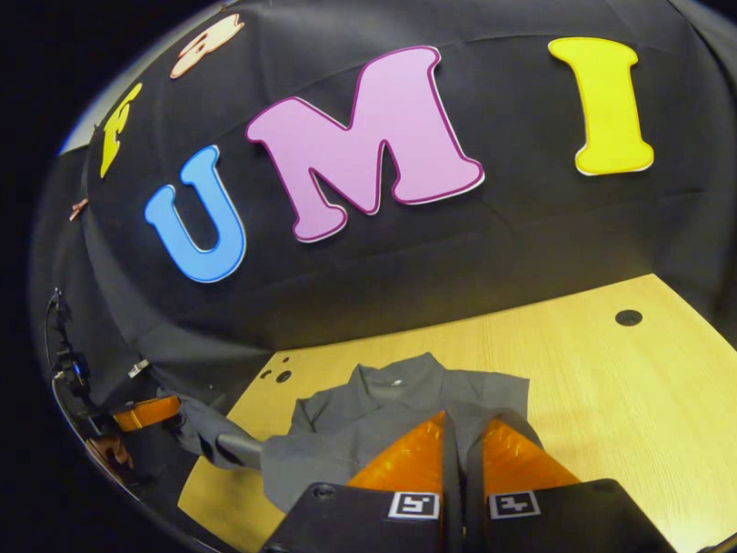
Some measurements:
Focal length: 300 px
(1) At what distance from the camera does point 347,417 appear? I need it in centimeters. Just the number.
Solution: 50
